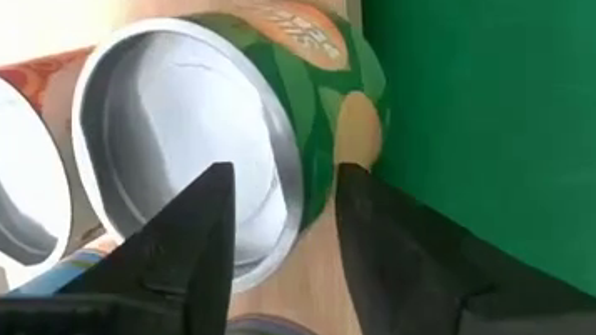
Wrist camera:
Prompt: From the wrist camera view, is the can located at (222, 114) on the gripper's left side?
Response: yes

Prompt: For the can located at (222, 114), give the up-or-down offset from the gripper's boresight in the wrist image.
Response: Go 6 mm up.

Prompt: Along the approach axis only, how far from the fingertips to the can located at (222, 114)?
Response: 24 mm.

